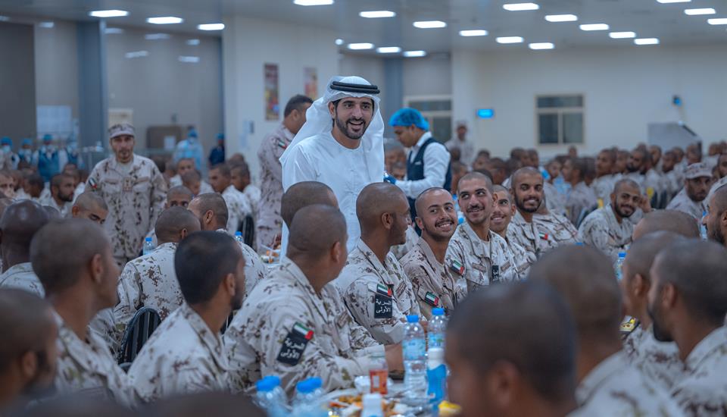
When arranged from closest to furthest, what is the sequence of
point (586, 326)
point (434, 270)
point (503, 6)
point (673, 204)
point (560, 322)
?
1. point (560, 322)
2. point (586, 326)
3. point (434, 270)
4. point (673, 204)
5. point (503, 6)

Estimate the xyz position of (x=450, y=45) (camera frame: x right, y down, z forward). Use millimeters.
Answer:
(2245, -4169, 22781)

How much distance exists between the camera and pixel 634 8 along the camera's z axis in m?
15.5

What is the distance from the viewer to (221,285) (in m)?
3.12

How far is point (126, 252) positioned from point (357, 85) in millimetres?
3461

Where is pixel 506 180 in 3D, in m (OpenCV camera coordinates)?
(1.67, -0.33, 10.40)

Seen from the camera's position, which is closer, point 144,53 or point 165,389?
point 165,389

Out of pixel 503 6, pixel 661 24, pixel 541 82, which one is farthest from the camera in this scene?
pixel 541 82

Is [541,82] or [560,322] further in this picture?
[541,82]

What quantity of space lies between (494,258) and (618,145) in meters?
19.2

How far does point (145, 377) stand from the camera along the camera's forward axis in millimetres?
2930

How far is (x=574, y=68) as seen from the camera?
24.1 metres

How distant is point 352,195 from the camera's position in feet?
17.7

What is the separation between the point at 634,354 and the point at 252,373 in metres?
1.42

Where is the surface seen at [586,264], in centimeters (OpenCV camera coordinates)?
(63, 16, 252)

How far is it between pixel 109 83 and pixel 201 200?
1317cm

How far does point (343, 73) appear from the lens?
23609 millimetres

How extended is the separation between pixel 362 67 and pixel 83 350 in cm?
2182

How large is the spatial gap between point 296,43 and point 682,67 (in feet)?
37.4

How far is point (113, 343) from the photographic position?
14.5 feet

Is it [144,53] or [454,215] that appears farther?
[144,53]

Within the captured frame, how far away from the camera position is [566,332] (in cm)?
189

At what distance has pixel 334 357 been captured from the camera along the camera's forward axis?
339 cm
